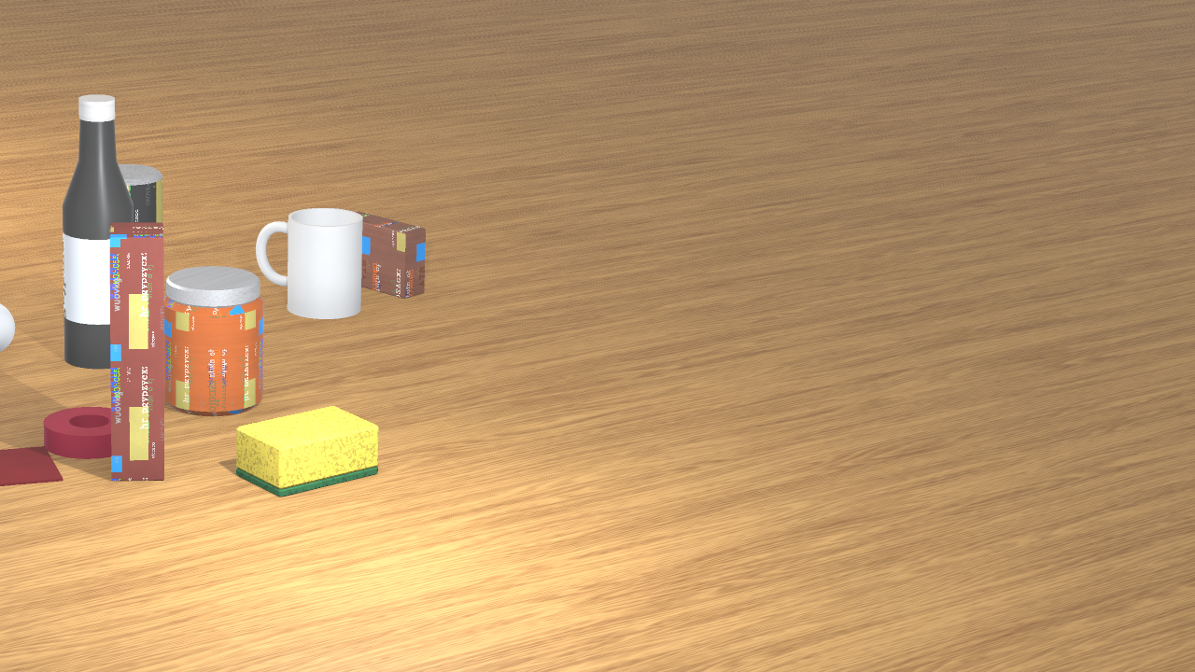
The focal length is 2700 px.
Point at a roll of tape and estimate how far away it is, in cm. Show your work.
Pixel: (79, 432)
Edge pixels: (44, 433), (110, 433)
Apparent size = 110 - 44 = 66 px
True size ~ 5.2 cm
Distance from the camera = focal length * true size / apparent size = 2700 * 5.2 / 66 = 212.7 cm
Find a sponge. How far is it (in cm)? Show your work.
Pixel: (306, 451)
Edge pixels: (237, 466), (378, 436)
Apparent size = sqrt((378 - 237)**2 + (466 - 436)**2) = 144 px
True size ~ 11.0 cm
Distance from the camera = focal length * true size / apparent size = 2700 * 11.0 / 144 = 206.2 cm
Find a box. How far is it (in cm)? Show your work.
Pixel: (392, 257)
Edge pixels: (390, 219), (390, 294)
Apparent size = 294 - 219 = 75 px
True size ~ 7.1 cm
Distance from the camera = focal length * true size / apparent size = 2700 * 7.1 / 75 = 255.6 cm
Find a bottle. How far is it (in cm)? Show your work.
Pixel: (90, 234)
Edge pixels: (98, 94), (98, 368)
Apparent size = 368 - 94 = 274 px
True size ~ 23.6 cm
Distance from the camera = focal length * true size / apparent size = 2700 * 23.6 / 274 = 232.6 cm
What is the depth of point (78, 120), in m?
3.228
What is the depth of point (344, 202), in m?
2.913
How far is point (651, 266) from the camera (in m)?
2.719
